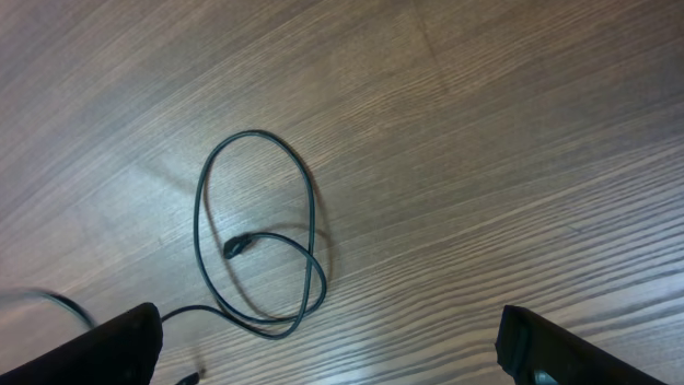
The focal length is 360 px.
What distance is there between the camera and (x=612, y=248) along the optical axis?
1.071 ft

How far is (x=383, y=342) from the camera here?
1.271ft

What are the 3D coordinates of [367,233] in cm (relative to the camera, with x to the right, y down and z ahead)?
(2.6, 4.3, 37.6)

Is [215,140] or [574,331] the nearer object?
[574,331]

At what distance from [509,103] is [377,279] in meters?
0.22

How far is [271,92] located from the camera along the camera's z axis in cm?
38.0

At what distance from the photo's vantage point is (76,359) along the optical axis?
6.3cm

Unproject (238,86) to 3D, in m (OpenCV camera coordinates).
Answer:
(-0.114, -0.116, 0.387)

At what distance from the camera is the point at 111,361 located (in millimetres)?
73

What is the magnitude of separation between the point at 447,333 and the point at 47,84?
570 mm

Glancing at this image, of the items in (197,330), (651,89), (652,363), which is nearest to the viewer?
(651,89)

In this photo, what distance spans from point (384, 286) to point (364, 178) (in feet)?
0.38

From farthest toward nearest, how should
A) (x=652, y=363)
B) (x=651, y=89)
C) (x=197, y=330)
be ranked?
1. (x=197, y=330)
2. (x=652, y=363)
3. (x=651, y=89)

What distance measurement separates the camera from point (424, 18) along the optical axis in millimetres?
337

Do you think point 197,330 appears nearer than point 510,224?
No

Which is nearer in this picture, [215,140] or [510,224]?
[510,224]

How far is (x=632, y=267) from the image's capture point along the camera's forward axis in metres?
0.33

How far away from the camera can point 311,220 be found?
38.6 cm

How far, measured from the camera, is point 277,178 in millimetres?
391

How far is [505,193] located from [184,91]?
14.24 inches

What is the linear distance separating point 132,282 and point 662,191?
1.908 feet

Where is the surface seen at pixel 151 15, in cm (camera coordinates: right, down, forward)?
(-21.9, -20.3, 40.0)

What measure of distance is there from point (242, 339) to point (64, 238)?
28.5 centimetres
